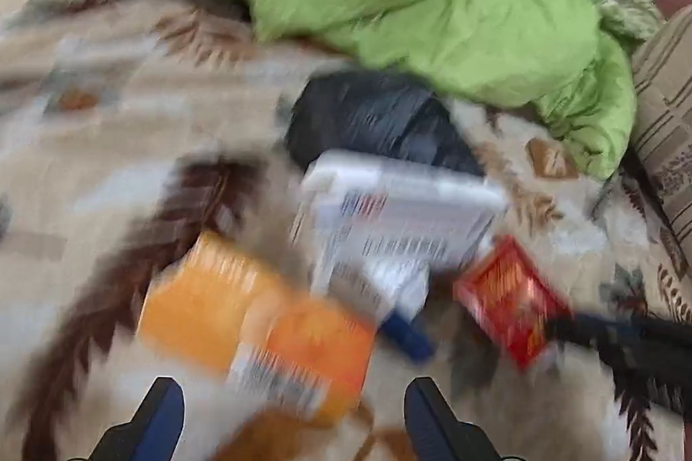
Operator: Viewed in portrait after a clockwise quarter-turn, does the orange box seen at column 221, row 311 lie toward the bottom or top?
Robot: top
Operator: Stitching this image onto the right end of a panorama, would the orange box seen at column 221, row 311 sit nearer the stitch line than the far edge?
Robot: yes
